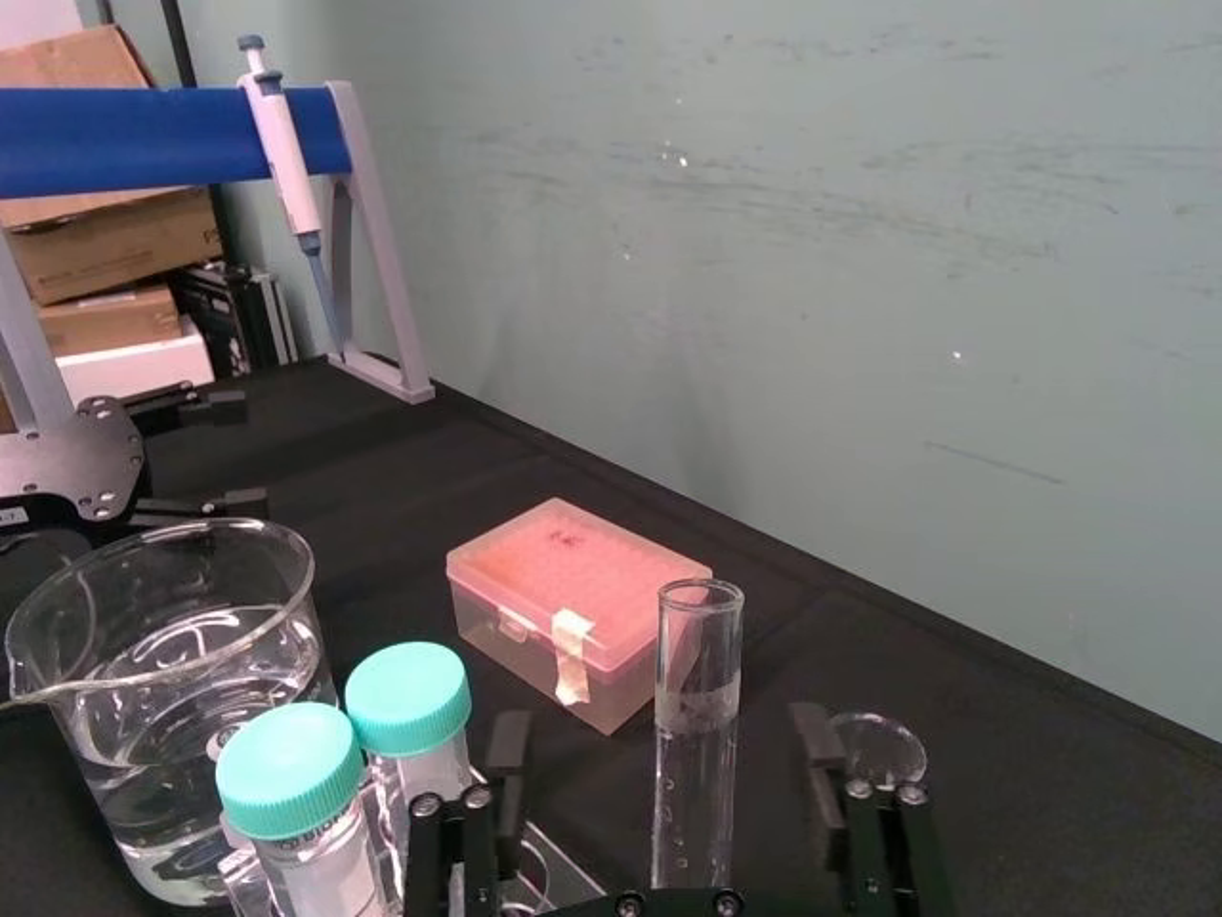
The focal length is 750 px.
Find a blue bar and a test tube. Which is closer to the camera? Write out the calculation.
Blue bar: at (69, 142), depth ≈ 51.3 cm
Test tube: at (291, 768), depth ≈ 18.5 cm
Compare the depths: 18.5 < 51.3
Closer to the camera: test tube
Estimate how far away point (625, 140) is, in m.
0.837
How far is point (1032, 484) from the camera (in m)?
0.646
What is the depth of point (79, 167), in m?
0.518
